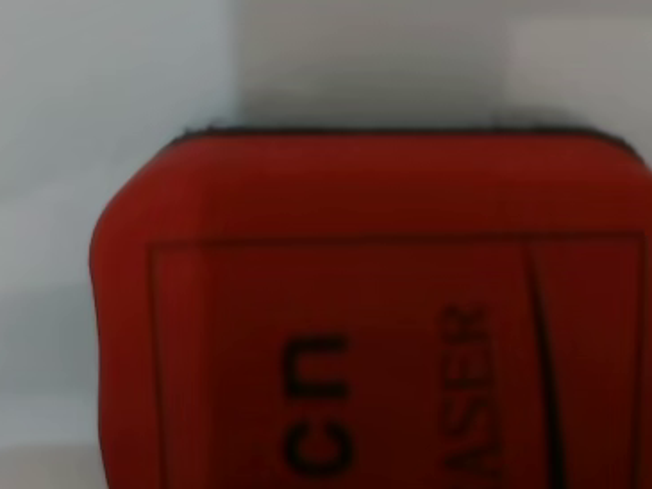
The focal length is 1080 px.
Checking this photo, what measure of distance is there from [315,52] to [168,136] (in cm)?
1.8

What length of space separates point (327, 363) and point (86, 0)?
46mm

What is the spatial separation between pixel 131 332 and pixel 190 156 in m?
0.02

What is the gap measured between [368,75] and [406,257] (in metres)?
0.03

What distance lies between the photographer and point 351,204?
0.10m

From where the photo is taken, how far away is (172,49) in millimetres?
114

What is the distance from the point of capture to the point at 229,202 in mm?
96

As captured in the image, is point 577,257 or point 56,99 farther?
point 56,99

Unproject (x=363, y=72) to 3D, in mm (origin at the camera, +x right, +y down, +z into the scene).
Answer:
(4, -18, 114)

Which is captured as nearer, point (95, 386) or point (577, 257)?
point (577, 257)

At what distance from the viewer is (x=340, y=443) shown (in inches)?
3.90

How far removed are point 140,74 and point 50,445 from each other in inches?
1.77

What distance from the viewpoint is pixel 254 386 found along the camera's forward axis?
0.10 meters

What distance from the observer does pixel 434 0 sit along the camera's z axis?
0.365ft

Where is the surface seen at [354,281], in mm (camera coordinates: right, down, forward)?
(3, 3, 96)

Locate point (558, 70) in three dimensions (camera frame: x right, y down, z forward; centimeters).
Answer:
(2.4, -1.8, 11.3)

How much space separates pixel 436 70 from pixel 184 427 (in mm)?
45

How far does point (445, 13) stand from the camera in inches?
4.39

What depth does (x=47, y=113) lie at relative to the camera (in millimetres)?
116

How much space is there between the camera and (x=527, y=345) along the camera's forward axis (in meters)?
0.10
